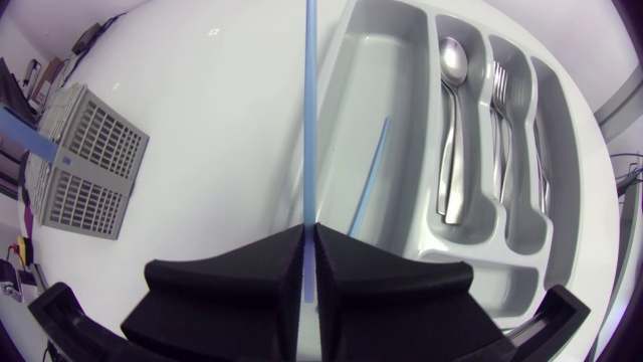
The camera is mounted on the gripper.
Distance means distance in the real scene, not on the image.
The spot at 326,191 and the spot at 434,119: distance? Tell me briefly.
Around 4.0 inches.
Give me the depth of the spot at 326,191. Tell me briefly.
7.3 inches, roughly.
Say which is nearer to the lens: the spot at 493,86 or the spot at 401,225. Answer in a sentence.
The spot at 401,225 is closest.
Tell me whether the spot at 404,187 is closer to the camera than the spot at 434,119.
No
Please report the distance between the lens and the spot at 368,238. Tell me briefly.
6.6 inches.
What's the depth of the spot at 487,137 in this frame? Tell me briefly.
Approximately 6.2 inches.
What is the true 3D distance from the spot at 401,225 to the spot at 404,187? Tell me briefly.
Approximately 1.3 inches.
